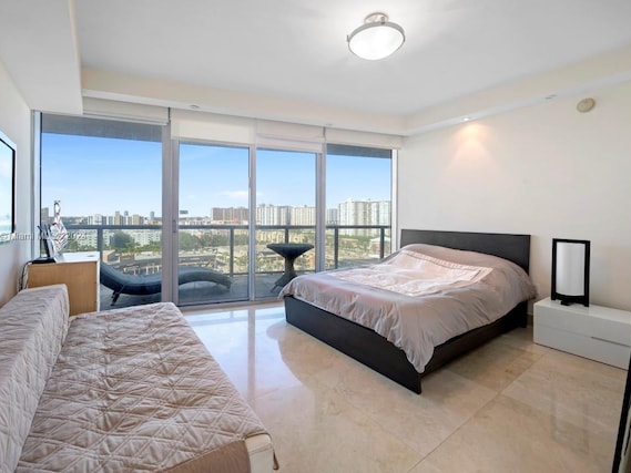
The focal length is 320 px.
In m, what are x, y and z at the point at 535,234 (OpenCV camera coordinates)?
(2.44, -0.03, 3.73)

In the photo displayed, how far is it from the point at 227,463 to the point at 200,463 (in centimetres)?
9

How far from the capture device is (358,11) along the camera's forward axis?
2233mm

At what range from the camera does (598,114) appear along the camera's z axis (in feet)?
10.7

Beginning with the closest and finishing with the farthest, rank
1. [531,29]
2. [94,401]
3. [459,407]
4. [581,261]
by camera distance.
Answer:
[94,401], [459,407], [531,29], [581,261]

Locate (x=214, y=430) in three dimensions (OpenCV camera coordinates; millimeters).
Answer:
(-342, 654, 1075)

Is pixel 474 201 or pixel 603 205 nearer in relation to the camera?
pixel 603 205

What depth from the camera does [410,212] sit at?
5.15m

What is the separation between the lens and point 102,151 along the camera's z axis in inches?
141

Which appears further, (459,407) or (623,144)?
(623,144)

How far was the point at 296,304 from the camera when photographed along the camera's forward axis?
345cm

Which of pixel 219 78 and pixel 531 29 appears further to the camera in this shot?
pixel 219 78

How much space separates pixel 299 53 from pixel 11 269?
2847mm

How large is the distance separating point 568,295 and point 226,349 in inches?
126

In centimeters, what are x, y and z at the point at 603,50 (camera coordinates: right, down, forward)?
(246, -160, 289)

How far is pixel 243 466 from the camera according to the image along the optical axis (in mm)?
1016

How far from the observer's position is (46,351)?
4.66 feet

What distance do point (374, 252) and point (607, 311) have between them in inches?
121

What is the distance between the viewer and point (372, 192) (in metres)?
5.37

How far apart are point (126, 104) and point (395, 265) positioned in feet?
12.0

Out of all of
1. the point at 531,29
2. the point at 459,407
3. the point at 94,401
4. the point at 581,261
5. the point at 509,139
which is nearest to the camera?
the point at 94,401

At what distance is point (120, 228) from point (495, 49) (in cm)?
420

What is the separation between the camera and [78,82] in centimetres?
238
